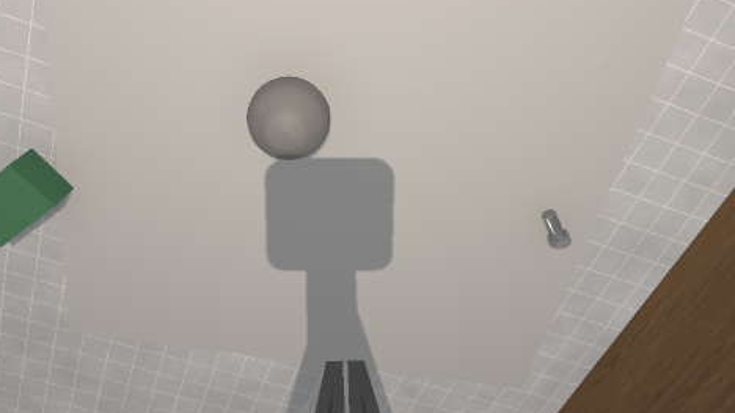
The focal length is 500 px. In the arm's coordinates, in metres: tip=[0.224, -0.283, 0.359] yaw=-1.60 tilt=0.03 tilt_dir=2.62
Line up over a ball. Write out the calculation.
Ball: pixel (288, 118)
Going straight down, the gripper lands at: (339, 52)
Gap right in the image ≈ -0.032 m
Gap up in the image ≈ -0.027 m
Image right, in the arm's axes = (cos(yaw), sin(yaw)) = (cos(-1.60), sin(-1.60)) = (-0.029, -1.000)
Image up, in the arm's axes = (-sin(yaw), cos(yaw)) = (1.000, -0.029)
Move = gap right · image right + gap up · image up = -0.032 · (-0.029, -1.000) + (-0.027) · (1.000, -0.029) = (-0.026, 0.033) m
Goal = tip + move = (0.224, -0.283) + (-0.026, 0.033) = (0.198, -0.250) m
Distance to move = √((-0.026)² + 0.033²) = 0.042 m
Lined up before the move (within 0.02 m)? 0.042 ≥ 0.02, so no
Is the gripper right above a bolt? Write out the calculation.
Bolt: pixel (556, 231)
Going straight down, the gripper lands at: (339, 52)
Gap right in the image ≈ 0.162 m
Gap up in the image ≈ -0.142 m
Image right, in the arm's axes = (cos(yaw), sin(yaw)) = (cos(-1.60), sin(-1.60)) = (-0.029, -1.000)
Image up, in the arm's axes = (-sin(yaw), cos(yaw)) = (1.000, -0.029)
Move = gap right · image right + gap up · image up = 0.162 · (-0.029, -1.000) + (-0.142) · (1.000, -0.029) = (-0.147, -0.158) m
Goal = tip + move = (0.224, -0.283) + (-0.147, -0.158) = (0.077, -0.441) m
Distance to move = √((-0.147)² + (-0.158)²) = 0.216 m
Lined up (within 0.02 m)? 0.216 ≥ 0.02, so no
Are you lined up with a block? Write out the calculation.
Block: pixel (14, 198)
Going straight down, the gripper lands at: (339, 52)
Gap right in the image ≈ -0.236 m
Gap up in the image ≈ -0.090 m
Image right, in the arm's axes = (cos(yaw), sin(yaw)) = (cos(-1.60), sin(-1.60)) = (-0.029, -1.000)
Image up, in the arm's axes = (-sin(yaw), cos(yaw)) = (1.000, -0.029)
Move = gap right · image right + gap up · image up = -0.236 · (-0.029, -1.000) + (-0.090) · (1.000, -0.029) = (-0.083, 0.239) m
Goal = tip + move = (0.224, -0.283) + (-0.083, 0.239) = (0.141, -0.044) m
Distance to move = √((-0.083)² + 0.239²) = 0.253 m
Lined up (within 0.02 m)? 0.253 ≥ 0.02, so no
